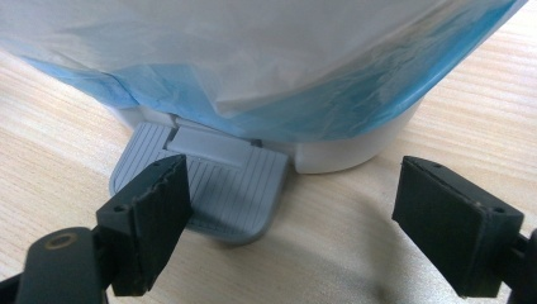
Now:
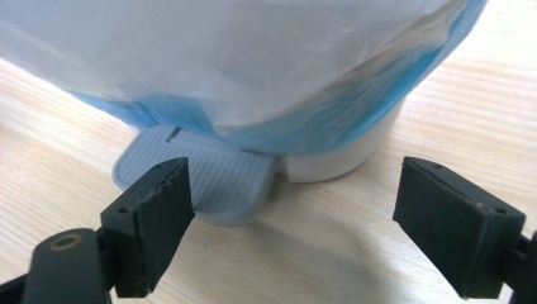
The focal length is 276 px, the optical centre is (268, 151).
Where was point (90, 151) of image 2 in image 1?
[59, 137]
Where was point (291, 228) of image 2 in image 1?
[301, 227]
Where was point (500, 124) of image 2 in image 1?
[529, 108]
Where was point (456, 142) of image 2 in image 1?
[482, 128]
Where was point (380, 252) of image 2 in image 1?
[405, 254]
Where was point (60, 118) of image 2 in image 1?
[22, 98]
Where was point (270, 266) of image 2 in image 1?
[277, 273]
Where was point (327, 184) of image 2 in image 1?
[340, 175]
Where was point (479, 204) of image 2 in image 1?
on the gripper
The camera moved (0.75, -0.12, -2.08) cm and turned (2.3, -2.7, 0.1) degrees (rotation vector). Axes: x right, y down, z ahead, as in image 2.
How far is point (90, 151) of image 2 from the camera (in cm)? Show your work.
Same point in image 1: (59, 137)
Lens distortion: small
Corrected for the turn = (59, 137) rotated by (-2.3, 2.7, -0.1) degrees = (79, 149)
Parallax in x = 79 - 90 = -11 px
Pixels from centre = 79 - 268 = -189 px
Depth = (focal length * move right - pixels from centre * move ahead) / parallax = (276 * 0.75 - (-189) * (-2.08)) / (-11) = (207 - 393.12) / (-11) = -186.12 / (-11) = 16.9 cm
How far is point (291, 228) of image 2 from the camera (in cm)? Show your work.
Same point in image 1: (301, 227)
Lens distortion: small
Corrected for the turn = (301, 227) rotated by (-2.3, 2.7, -0.1) degrees = (315, 240)
Parallax in x = 315 - 291 = 24 px
Pixels from centre = 315 - 268 = 47 px
Depth = (focal length * move right - pixels from centre * move ahead) / parallax = (276 * 0.75 - 47 * (-2.08)) / 24 = (207 - (-97.76)) / 24 = 304.76 / 24 = 12.7 cm
